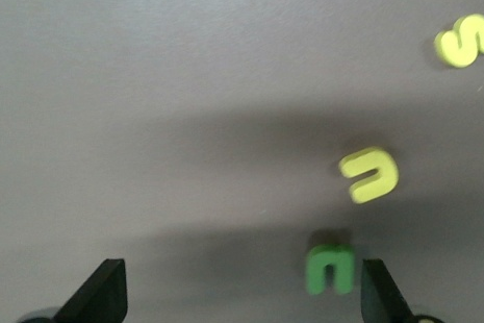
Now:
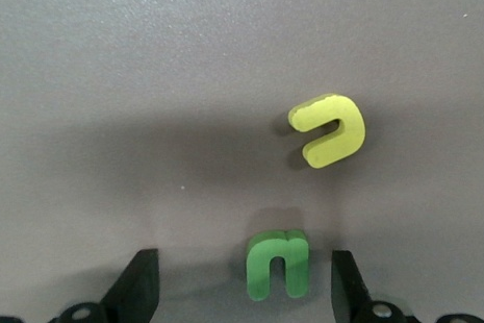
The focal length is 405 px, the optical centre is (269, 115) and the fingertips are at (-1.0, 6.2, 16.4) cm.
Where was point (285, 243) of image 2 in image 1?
[336, 254]
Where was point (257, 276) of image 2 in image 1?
[314, 277]
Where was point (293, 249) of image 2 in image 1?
[342, 259]
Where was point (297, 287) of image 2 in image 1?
[344, 286]
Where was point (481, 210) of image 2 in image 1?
out of view
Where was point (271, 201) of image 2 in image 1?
[326, 223]
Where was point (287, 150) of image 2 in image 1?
[339, 188]
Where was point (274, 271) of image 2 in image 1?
[328, 274]
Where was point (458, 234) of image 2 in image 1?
[471, 255]
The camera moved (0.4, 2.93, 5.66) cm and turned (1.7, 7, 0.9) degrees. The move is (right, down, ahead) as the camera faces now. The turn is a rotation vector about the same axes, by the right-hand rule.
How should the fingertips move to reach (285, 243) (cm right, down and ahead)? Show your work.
Same point in image 1: (336, 254)
Lens distortion: small
Corrected for the turn = (336, 254) rotated by (-1.7, -7, -0.9) degrees = (289, 265)
Disparity in y = 265 - 243 = 22 px
Pixels from centre = 265 - 115 = 150 px
Depth = (focal length × move down - pixels from centre × move ahead) / disparity = (405 × 2.93 - 150 × 5.66) / 22 = (1186.65 - 849) / 22 = 337.65 / 22 = 15.3 cm
Right of the camera = (x - centre x) × depth / focal length = (285 - 269) × 15.3 / 405 = 0.6 cm
Down from the camera = (y - centre y) × depth / focal length = (243 - 115) × 15.3 / 405 = 4.8 cm
From the fingertips = (right, down, depth) - fingertips = (0.6, 4.8, 15.3) - (-1.0, 6.2, 16.4) = (1.6, -1.4, -1.1) cm
Would closing now pinch that exact spot? maybe
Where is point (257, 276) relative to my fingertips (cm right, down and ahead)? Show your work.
Same point in image 1: (314, 277)
Lens distortion: small
Corrected for the turn = (314, 277) rotated by (-1.7, -7, -0.9) degrees = (267, 290)
Disparity in y = 290 - 276 = 14 px
Pixels from centre = 290 - 115 = 175 px
Depth = (focal length × move down - pixels from centre × move ahead) / disparity = (405 × 2.93 - 175 × 5.66) / 14 = (1186.65 - 990.5) / 14 = 196.15 / 14 = 14.0 cm
Right of the camera = (x - centre x) × depth / focal length = (257 - 269) × 14.0 / 405 = -0.4 cm
Down from the camera = (y - centre y) × depth / focal length = (276 - 115) × 14.0 / 405 = 5.6 cm
From the fingertips = (right, down, depth) - fingertips = (-0.4, 5.6, 14.0) - (-1.0, 6.2, 16.4) = (0.6, -0.6, -2.4) cm
Would closing now pinch that exact spot? yes
